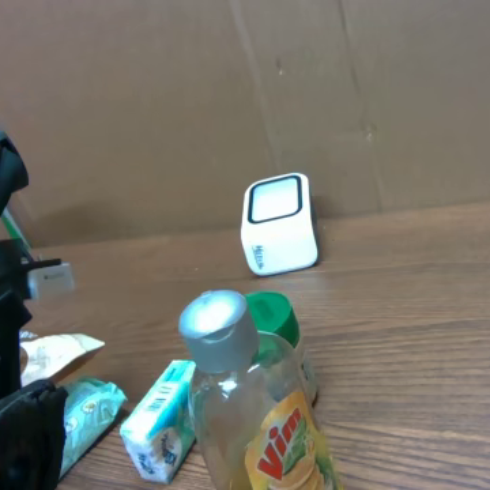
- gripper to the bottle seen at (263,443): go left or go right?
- Left
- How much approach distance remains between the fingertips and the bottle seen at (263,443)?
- 7.0 cm
